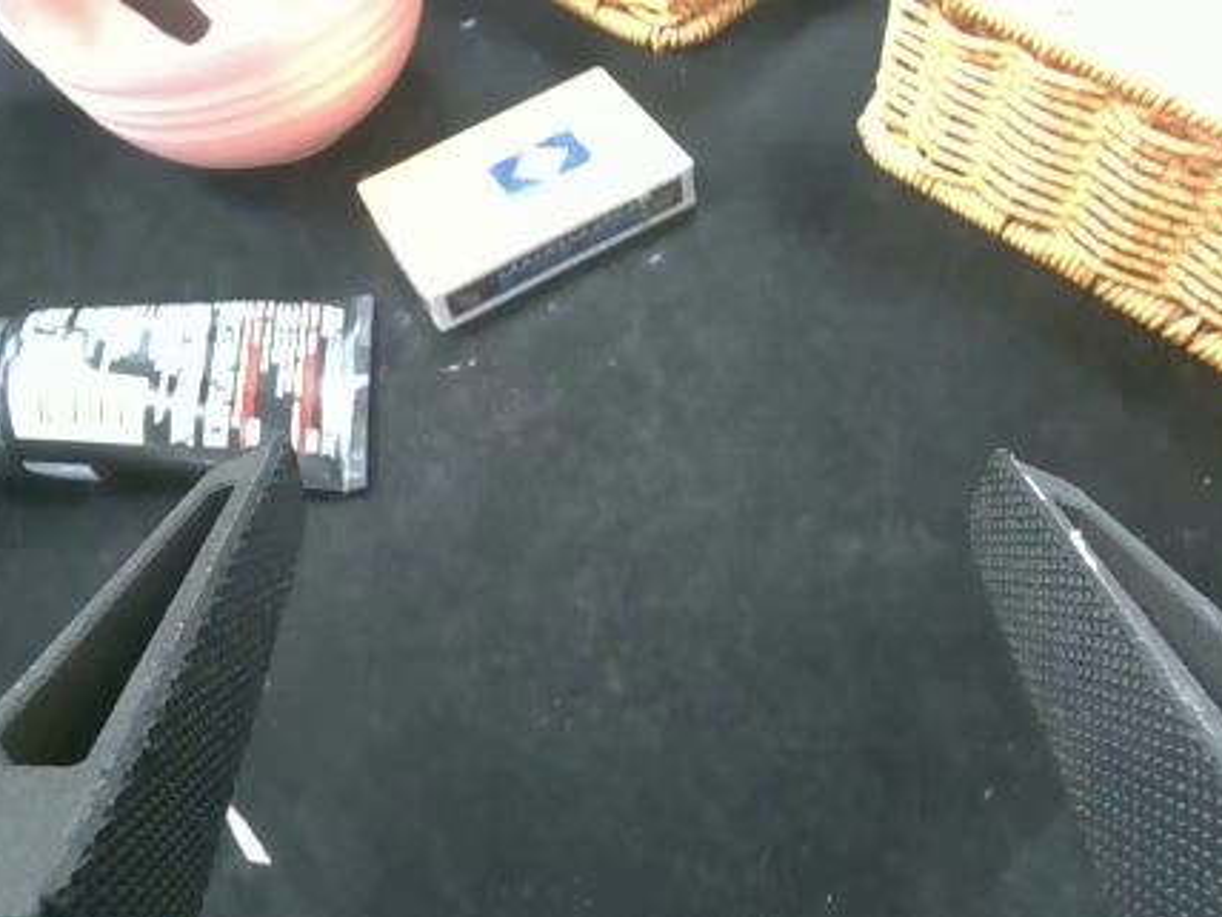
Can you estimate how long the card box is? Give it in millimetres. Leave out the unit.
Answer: 98
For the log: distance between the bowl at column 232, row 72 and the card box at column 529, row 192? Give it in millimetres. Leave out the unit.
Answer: 96
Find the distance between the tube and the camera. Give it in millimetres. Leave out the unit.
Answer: 267
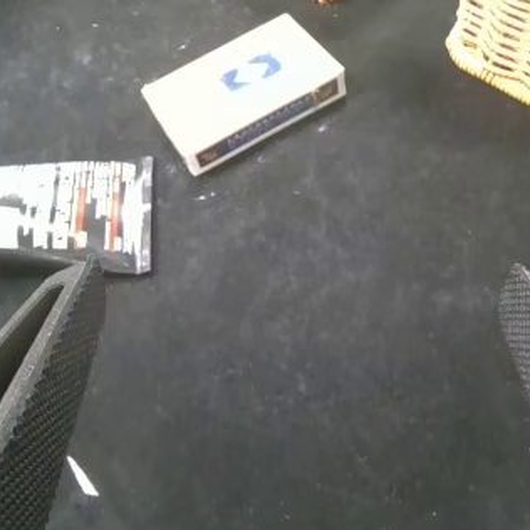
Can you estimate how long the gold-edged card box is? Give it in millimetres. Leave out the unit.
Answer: 96
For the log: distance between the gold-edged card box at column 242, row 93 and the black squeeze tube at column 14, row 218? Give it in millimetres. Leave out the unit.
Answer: 133
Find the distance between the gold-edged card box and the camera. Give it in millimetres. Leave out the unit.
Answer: 289
